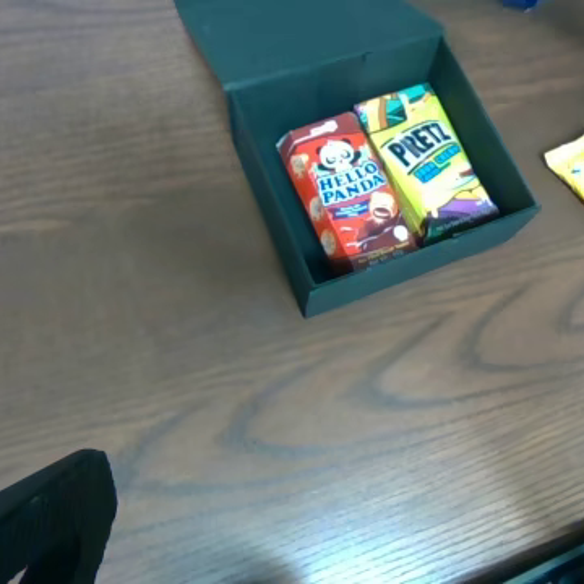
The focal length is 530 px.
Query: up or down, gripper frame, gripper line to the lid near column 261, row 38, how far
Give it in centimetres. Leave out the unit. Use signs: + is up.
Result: 7.0
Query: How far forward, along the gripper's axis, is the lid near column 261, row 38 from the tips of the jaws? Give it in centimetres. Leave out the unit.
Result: 43.4
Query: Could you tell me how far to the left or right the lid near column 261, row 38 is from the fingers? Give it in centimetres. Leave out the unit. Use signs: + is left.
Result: 7.8
